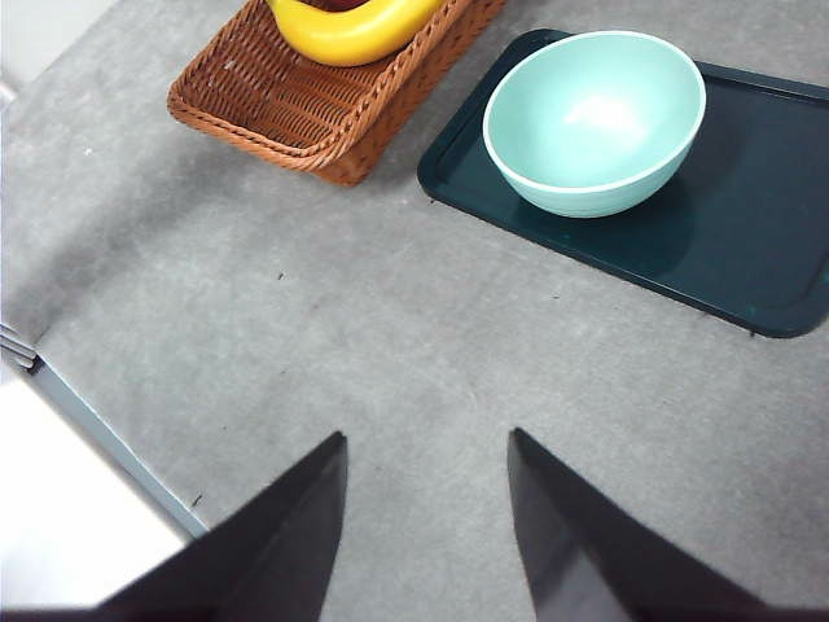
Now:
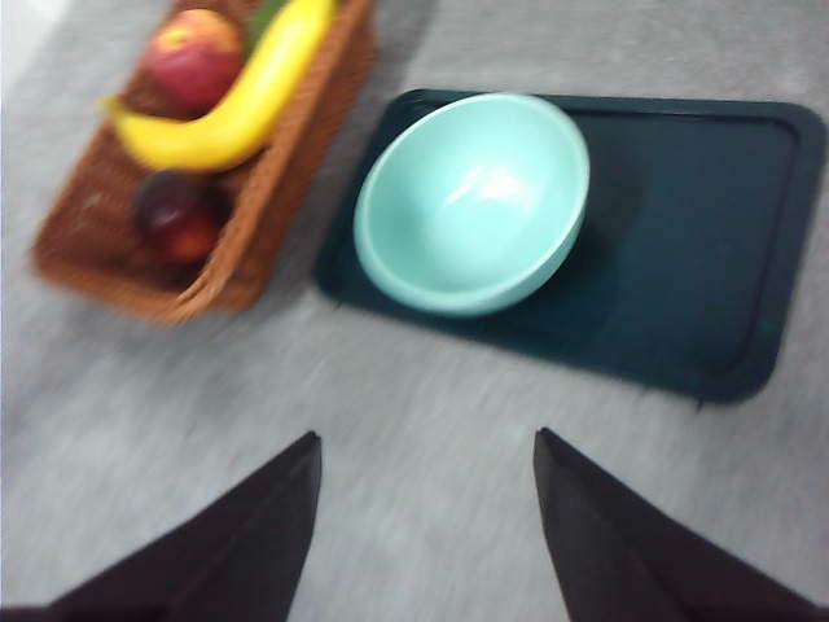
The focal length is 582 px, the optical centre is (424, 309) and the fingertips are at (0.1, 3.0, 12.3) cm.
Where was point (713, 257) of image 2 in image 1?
[794, 216]
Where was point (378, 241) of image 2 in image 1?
[495, 137]
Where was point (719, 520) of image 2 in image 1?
[748, 427]
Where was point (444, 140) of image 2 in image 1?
[573, 65]
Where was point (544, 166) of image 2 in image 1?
[662, 105]
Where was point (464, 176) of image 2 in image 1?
[583, 103]
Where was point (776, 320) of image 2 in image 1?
out of view
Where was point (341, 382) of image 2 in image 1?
[425, 261]
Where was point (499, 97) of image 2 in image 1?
[633, 34]
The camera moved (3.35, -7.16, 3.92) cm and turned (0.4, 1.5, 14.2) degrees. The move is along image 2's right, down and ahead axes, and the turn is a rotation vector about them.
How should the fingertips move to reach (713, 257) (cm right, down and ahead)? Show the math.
Match in image 1: (794, 216)
Lens distortion: small
Without the rotation = (794, 216) rotated by (-0.4, -1.5, -14.2) degrees = (740, 137)
Disparity in y = 137 - 257 = -120 px
Pixels from centre = 137 - 309 = -172 px
Depth = (focal length · move down - pixels from centre · move ahead) / disparity = (582 · (-7.16) - (-172) · 3.92) / (-120) = (-4167.12 - (-674.24)) / (-120) = -3492.88 / (-120) = 29.1 cm
Right of the camera ≈ 14.3 cm
Down from the camera ≈ -2.6 cm
From the fingertips = (right, down, depth) - fingertips = (14.3, -2.6, 29.1) - (0.1, 3.0, 12.3) = (14.2, -5.6, 16.8) cm
Between the fingers? no
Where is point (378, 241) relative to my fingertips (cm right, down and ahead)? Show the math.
Match in image 1: (495, 137)
Lens distortion: small
Without the rotation = (495, 137) rotated by (-0.4, -1.5, -14.2) degrees = (436, 131)
Disparity in y = 131 - 241 = -110 px
Pixels from centre = 131 - 309 = -178 px
Depth = (focal length · move down - pixels from centre · move ahead) / disparity = (582 · (-7.16) - (-178) · 3.92) / (-110) = (-4167.12 - (-697.76)) / (-110) = -3469.36 / (-110) = 31.5 cm
Right of the camera = (x - centre x) · depth / focal length = (378 - 424) · 31.5 / 582 = -2.5 cm
Down from the camera = (y - centre y) · depth / focal length = (241 - 309) · 31.5 / 582 = -3.7 cm
From the fingertips = (right, down, depth) - fingertips = (-2.5, -3.7, 31.5) - (0.1, 3.0, 12.3) = (-2.6, -6.7, 19.2) cm
Between the fingers? no
